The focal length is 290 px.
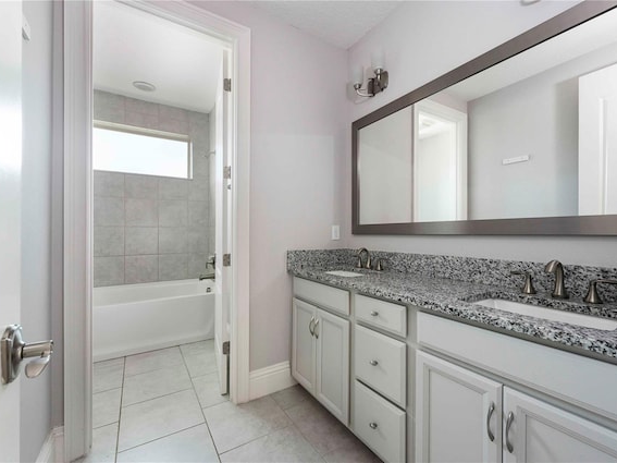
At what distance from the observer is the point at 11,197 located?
52 cm

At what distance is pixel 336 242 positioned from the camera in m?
2.32

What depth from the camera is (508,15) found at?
4.35ft

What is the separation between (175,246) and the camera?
145 inches

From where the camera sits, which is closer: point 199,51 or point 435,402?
point 435,402

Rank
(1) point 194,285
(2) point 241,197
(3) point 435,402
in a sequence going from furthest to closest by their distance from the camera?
(1) point 194,285 → (2) point 241,197 → (3) point 435,402

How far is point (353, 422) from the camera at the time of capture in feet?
4.80

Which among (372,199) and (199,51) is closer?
(372,199)

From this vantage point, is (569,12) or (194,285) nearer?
(569,12)

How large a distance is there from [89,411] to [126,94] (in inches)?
128

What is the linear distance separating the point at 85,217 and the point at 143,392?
4.23ft

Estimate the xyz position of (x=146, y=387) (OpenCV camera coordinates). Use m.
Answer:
(-1.14, 1.10, 2.09)

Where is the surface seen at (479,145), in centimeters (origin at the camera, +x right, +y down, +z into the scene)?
(89, -44, 147)

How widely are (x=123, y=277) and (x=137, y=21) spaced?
2.53m

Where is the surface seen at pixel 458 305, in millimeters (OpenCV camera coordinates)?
(520, 255, 980)

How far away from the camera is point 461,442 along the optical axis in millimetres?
963

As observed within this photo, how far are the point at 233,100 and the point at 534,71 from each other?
5.32 feet

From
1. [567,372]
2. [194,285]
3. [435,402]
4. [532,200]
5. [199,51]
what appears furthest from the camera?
[194,285]

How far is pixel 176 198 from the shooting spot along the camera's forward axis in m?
3.69

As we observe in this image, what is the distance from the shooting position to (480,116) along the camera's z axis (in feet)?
4.79

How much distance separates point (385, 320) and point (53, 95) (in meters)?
1.84

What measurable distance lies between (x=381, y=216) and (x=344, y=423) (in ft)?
4.18

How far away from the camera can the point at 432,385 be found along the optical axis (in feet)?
3.49
